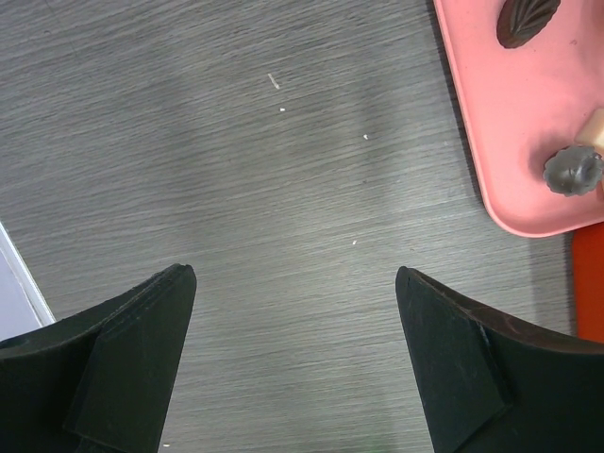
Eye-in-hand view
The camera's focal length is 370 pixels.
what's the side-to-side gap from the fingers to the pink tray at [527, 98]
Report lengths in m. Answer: Estimate: 0.135m to the right.
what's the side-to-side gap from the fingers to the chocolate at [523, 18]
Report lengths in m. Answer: Estimate: 0.120m to the right.
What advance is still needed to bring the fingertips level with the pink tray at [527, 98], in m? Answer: About 0.112m along the axis.
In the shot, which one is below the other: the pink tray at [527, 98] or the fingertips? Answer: The fingertips appear below the pink tray at [527, 98] in the shot.
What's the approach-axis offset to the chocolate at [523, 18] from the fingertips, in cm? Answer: About 12.5cm, forward only.
